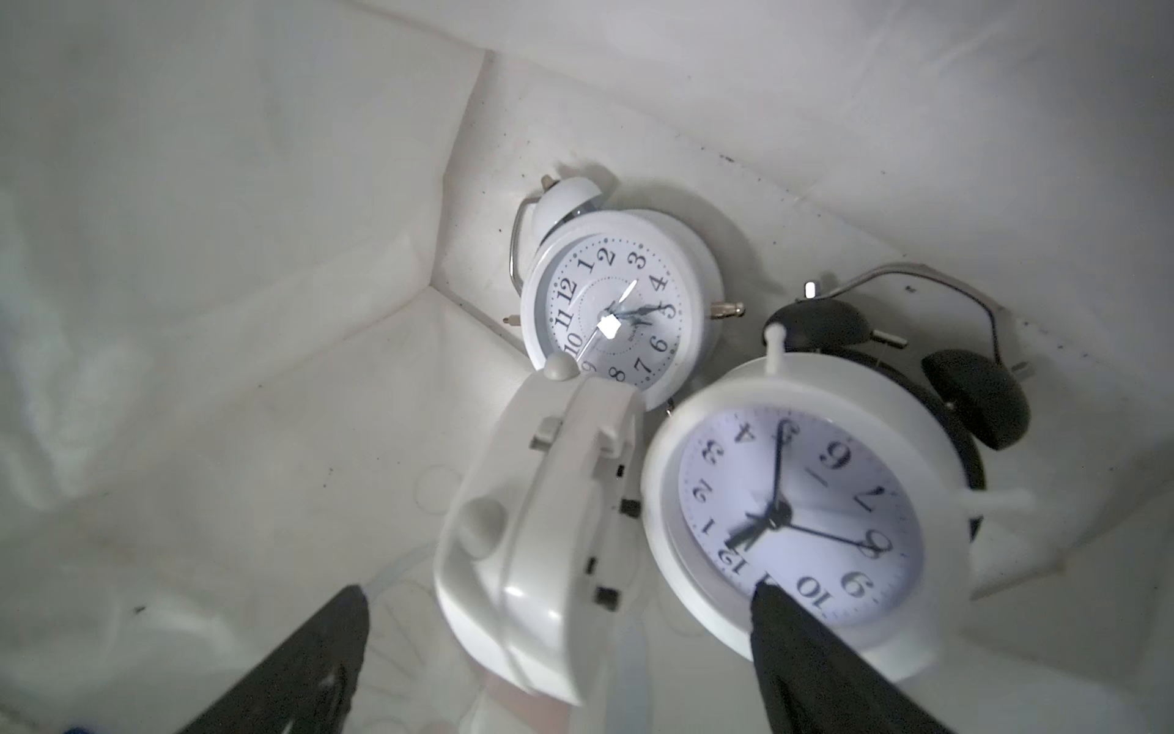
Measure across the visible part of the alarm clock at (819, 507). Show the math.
True span ≈ 14.5 cm
Opposite edges: (735, 650), (955, 280)
Span in pixels = sqrt((955 - 735)^2 + (650 - 280)^2) = 430 px
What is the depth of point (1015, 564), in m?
0.165
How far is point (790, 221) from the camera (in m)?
0.167
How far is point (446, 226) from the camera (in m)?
0.237
